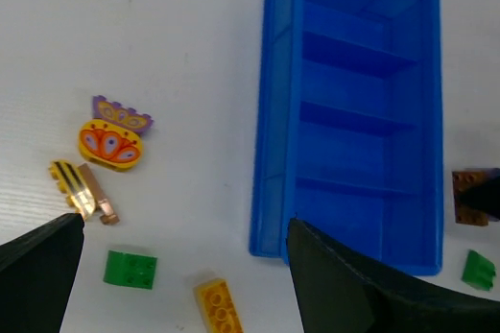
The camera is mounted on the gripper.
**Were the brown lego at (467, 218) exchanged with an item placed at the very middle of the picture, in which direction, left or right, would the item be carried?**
Right

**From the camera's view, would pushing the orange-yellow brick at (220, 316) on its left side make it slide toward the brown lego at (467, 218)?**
Yes

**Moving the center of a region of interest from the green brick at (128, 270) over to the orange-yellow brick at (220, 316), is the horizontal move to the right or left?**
Right

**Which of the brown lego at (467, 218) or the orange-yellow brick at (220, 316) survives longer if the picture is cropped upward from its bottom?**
The brown lego

